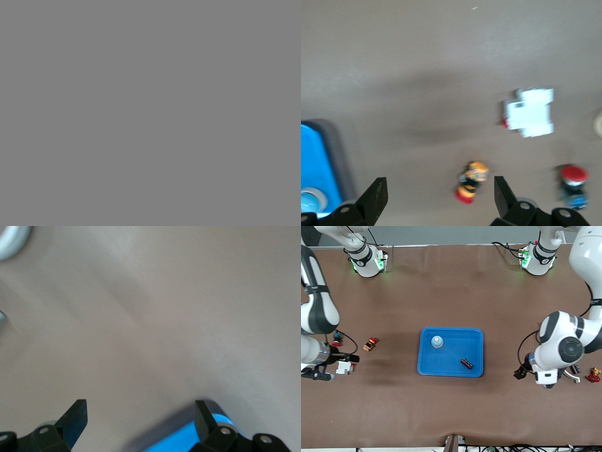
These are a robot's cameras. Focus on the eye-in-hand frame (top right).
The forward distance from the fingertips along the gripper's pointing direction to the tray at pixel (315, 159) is 21.5 centimetres.
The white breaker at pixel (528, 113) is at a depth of 29.1 centimetres.
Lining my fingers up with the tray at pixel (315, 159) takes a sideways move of 27.7 centimetres left.
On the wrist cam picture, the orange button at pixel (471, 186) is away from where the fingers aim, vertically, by 9.6 centimetres down.
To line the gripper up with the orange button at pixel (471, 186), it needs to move 4.8 centimetres right.
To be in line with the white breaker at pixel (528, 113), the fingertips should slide 13.4 centimetres right.
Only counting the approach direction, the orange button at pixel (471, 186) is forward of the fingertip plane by 16.7 centimetres.
